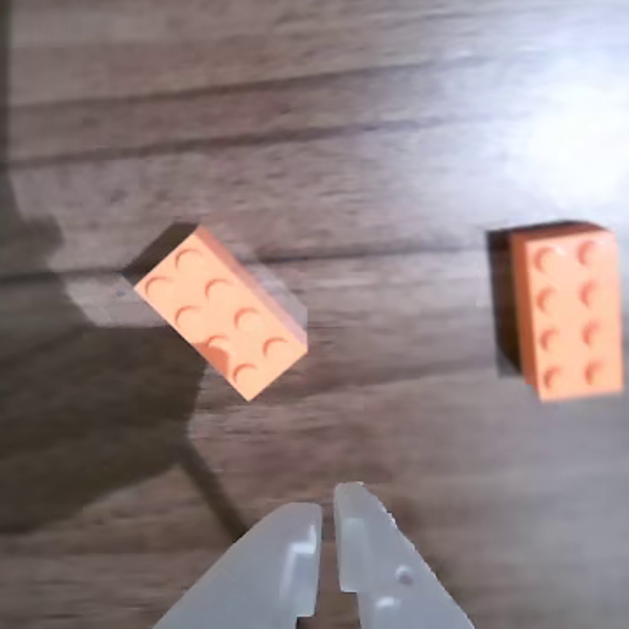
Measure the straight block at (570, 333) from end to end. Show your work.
Actual size ≈ 3.3 cm
Opposite edges: (563, 233), (575, 398)
Size in pixels = √((575 - 563)² + (398 - 233)²) = 165 px
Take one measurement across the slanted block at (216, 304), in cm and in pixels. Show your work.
Actual size ≈ 3.1 cm
Opposite edges: (167, 256), (283, 371)
Size in pixels = √((283 - 167)² + (371 - 256)²) = 163 px
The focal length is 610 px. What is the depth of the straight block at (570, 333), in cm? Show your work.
Distance from the camera = focal length × actual size / size in pixels = 610 × 3.3 / 165 = 12.2 cm
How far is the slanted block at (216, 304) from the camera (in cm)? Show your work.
Distance from the camera = focal length × actual size / size in pixels = 610 × 3.1 / 163 = 11.6 cm
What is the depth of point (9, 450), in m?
0.133
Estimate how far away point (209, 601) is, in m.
0.076
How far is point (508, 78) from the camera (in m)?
0.114
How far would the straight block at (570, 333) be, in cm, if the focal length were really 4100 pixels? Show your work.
Distance from the camera = focal length × actual size / size in pixels = 4100 × 3.3 / 165 = 82.0 cm
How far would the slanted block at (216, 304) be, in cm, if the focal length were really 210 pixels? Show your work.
Distance from the camera = focal length × actual size / size in pixels = 210 × 3.1 / 163 = 4.0 cm
